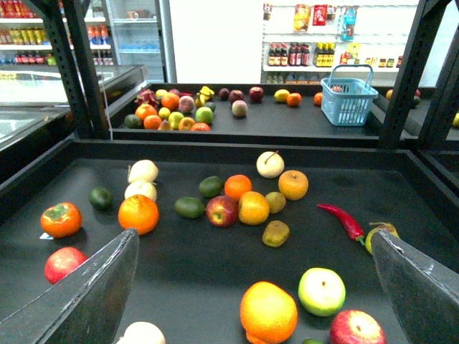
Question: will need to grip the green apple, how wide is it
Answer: Roughly 8.5 cm

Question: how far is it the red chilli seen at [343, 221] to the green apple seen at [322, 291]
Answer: Roughly 28.1 cm

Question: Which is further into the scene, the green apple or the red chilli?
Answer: The red chilli

